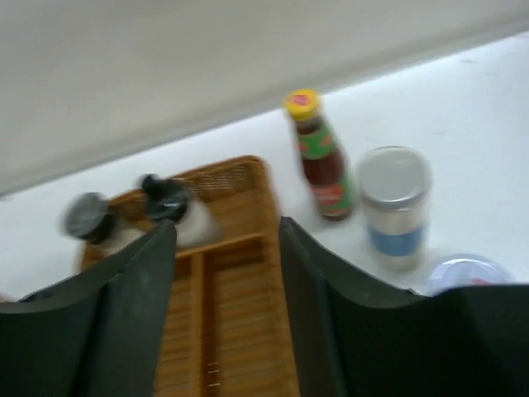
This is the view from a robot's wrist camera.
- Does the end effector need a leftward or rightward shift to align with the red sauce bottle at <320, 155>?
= right
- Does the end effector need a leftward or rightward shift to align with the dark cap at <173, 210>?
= left
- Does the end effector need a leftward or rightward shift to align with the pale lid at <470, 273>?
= right
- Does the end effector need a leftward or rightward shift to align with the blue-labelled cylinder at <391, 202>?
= right
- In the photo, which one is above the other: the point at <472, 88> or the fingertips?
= the point at <472, 88>
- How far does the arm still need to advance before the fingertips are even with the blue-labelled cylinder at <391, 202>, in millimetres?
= 89
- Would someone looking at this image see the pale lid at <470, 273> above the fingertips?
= no
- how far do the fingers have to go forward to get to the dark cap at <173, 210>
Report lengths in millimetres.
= 161
